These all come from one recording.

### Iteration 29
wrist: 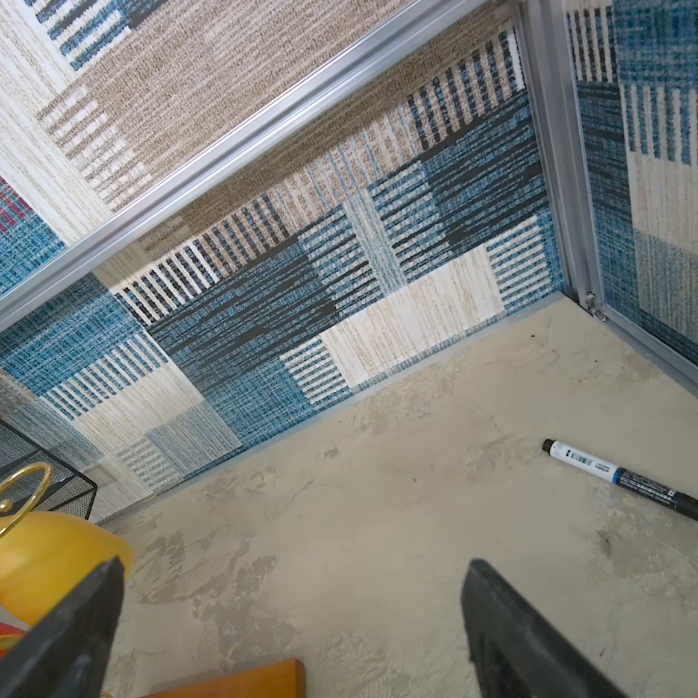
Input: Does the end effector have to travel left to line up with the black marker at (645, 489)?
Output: no

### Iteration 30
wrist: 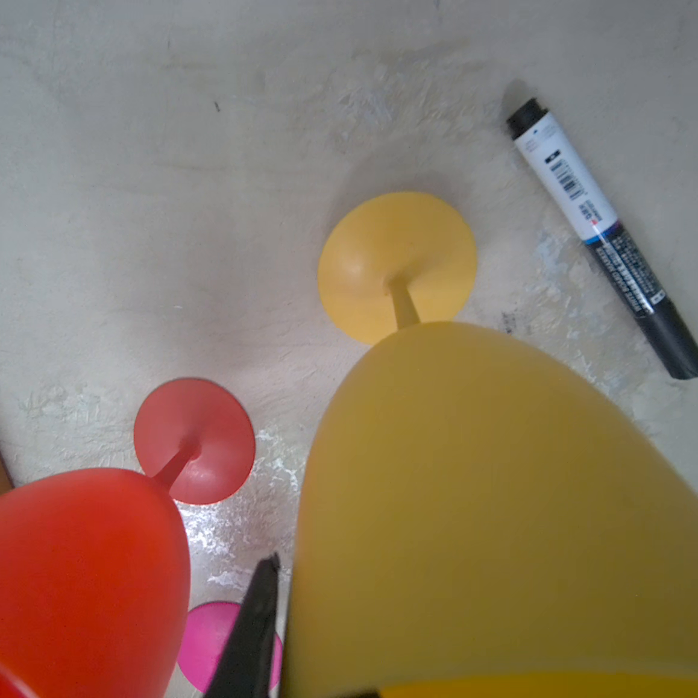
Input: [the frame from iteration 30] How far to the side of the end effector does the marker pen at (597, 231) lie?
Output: Should be 14.1 centimetres to the right.
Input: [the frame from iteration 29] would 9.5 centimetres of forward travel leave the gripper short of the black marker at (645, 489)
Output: yes
